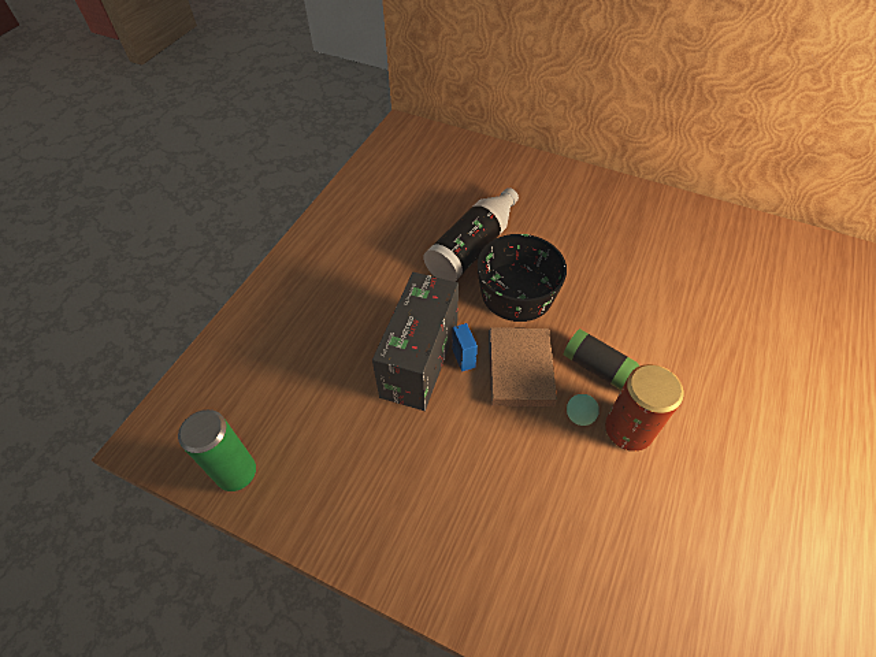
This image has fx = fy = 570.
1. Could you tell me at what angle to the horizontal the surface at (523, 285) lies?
0 degrees
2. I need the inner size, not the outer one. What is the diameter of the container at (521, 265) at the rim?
13 centimetres
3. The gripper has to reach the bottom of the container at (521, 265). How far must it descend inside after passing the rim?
6 centimetres
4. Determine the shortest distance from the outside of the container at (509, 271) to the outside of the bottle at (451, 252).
2 centimetres
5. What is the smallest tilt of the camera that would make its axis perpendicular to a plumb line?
55 degrees
